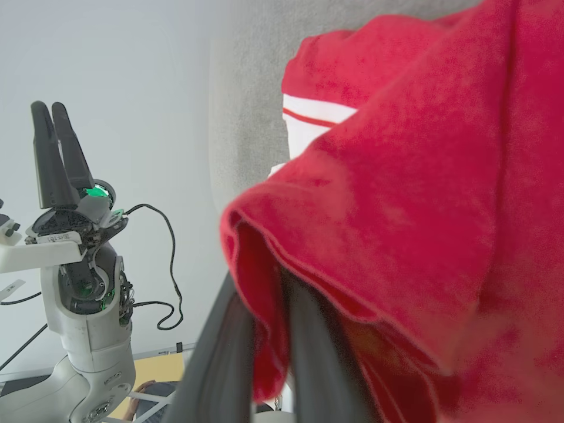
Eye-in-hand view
Distance of pixel (77, 58) from the lens?
1: 54 cm
2: 28 cm
Answer:
1
Pixel (9, 50) — depth?
1: 31 cm
2: 19 cm
3: 50 cm
4: 12 cm
Answer:
3
Could you work out the distance between pixel (16, 113) and pixel (168, 141)?
1: 110 cm
2: 16 cm
3: 30 cm
4: 57 cm
Answer:
3
At what distance from the camera does pixel (296, 100) appear?
1: 32 cm
2: 19 cm
Answer:
2
From this vantage point, how far off is pixel (65, 259)?
1: 22 cm
2: 10 cm
3: 103 cm
4: 47 cm
Answer:
1
